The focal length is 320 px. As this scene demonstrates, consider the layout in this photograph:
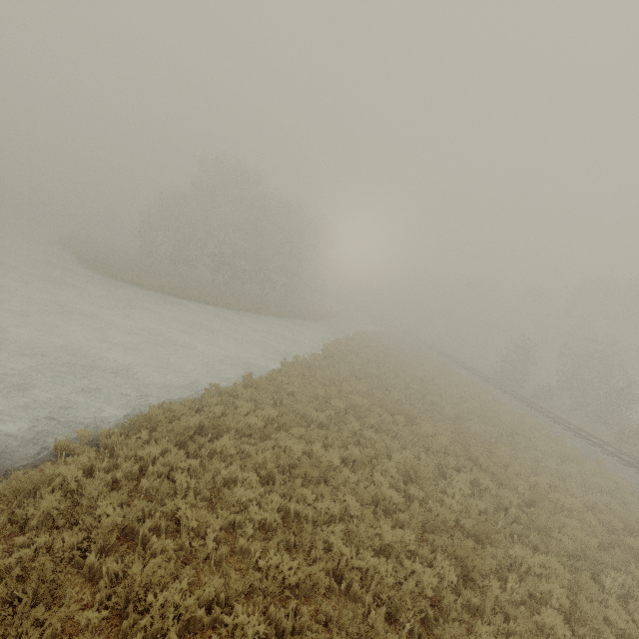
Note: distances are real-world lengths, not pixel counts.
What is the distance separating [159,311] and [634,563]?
2538 cm

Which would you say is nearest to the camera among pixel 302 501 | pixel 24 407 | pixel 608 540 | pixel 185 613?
pixel 185 613

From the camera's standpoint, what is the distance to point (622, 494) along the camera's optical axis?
13688 millimetres

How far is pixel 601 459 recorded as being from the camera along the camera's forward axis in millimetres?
16219

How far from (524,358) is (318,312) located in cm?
2947

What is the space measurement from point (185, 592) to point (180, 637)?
638 mm

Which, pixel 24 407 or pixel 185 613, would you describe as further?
pixel 24 407

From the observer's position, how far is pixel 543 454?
15.8 m

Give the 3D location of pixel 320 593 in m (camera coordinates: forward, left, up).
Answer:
(5.13, -0.02, -4.40)

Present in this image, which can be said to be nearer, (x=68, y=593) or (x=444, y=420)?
(x=68, y=593)

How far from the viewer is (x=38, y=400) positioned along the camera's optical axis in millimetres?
8625

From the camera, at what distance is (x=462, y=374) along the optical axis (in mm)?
32344

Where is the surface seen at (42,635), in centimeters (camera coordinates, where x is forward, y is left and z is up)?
(366, 317, -362)

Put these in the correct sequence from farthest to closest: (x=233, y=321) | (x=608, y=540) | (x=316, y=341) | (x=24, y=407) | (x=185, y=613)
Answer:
1. (x=316, y=341)
2. (x=233, y=321)
3. (x=608, y=540)
4. (x=24, y=407)
5. (x=185, y=613)

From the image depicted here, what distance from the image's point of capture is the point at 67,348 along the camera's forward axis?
12.5 meters

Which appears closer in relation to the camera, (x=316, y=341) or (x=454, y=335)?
(x=316, y=341)

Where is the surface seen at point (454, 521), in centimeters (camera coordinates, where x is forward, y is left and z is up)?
(843, -357, -533)

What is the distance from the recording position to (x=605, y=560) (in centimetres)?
802

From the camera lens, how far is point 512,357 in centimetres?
3425

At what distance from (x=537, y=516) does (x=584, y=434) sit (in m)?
15.2
